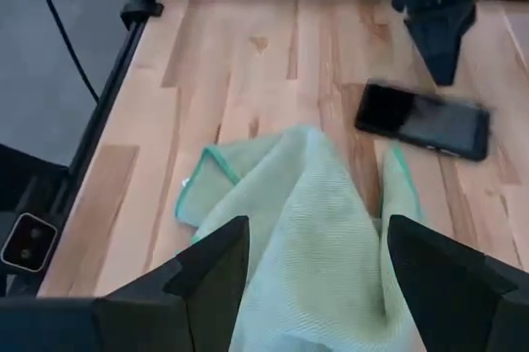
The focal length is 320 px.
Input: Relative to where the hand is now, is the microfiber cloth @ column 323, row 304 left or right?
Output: From what I can see, right.
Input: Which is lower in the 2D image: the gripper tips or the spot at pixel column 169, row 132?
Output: In the 2D image, the gripper tips appear lower than the spot at pixel column 169, row 132.
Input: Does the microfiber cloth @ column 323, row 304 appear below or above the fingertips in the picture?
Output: The microfiber cloth @ column 323, row 304 appears below the fingertips in the picture.
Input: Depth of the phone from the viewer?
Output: I'd say 370mm.
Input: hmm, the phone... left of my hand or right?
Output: Pretty sure it's right.
